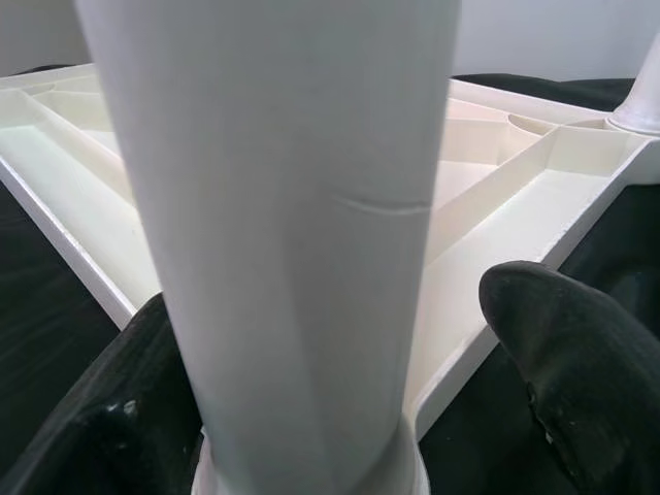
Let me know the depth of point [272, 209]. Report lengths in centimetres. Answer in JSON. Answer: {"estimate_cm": 5.2}
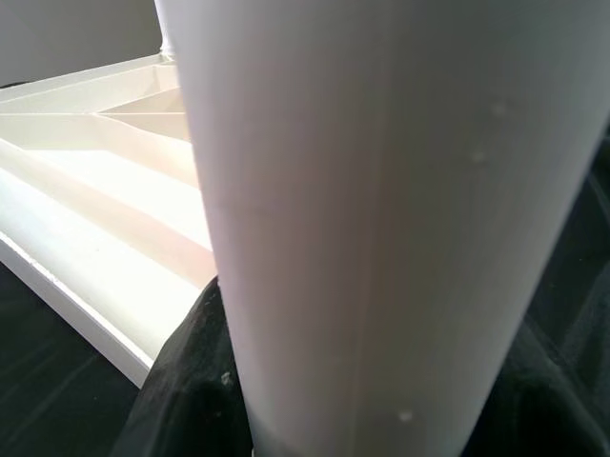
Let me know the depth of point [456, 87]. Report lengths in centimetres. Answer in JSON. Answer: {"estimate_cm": 4.3}
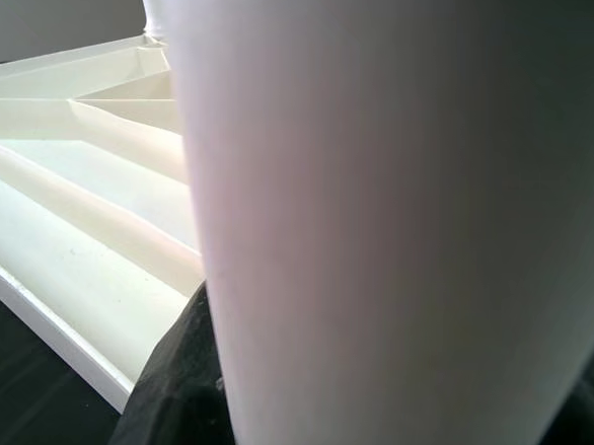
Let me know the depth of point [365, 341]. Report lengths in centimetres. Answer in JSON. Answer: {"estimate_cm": 6.1}
